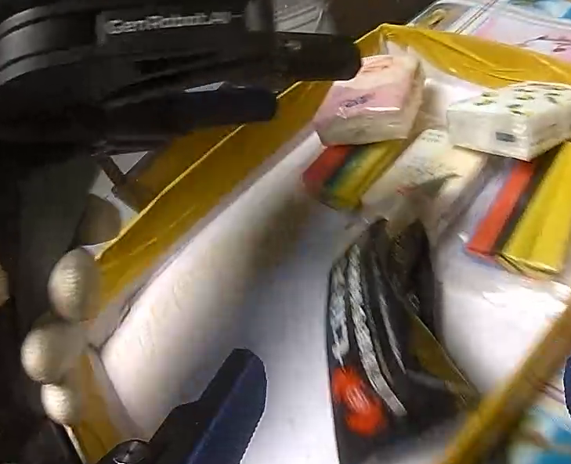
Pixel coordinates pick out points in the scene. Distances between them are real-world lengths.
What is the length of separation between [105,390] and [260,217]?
0.155 metres

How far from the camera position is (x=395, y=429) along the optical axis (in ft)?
0.557

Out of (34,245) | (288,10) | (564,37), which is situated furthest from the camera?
(288,10)

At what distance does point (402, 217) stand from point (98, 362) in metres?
0.221

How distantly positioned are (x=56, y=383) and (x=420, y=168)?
22.4 centimetres

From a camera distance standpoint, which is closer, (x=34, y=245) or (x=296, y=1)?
(x=34, y=245)

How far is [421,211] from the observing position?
9.96 inches

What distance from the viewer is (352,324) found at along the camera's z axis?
0.652 ft

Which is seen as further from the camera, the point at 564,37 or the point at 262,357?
the point at 564,37

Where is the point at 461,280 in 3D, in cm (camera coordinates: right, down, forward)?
(8.7, 2.5, 22.9)

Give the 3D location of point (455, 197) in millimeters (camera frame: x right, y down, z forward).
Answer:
(91, -19, 250)

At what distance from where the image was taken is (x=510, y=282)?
0.217 meters

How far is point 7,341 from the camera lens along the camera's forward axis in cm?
13.5

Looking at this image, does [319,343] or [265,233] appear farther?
[265,233]

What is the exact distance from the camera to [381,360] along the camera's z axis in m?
0.184

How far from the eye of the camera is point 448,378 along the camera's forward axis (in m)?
0.178

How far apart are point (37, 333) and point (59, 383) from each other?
1.9 centimetres

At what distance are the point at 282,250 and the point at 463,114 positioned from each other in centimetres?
13.5

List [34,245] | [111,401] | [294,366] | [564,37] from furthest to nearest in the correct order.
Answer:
[564,37], [111,401], [294,366], [34,245]

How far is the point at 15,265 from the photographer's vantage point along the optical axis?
0.135m

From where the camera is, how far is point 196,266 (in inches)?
12.74

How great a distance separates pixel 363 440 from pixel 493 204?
0.449 feet

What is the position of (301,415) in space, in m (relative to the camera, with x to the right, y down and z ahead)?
(0.004, 0.089, 0.225)
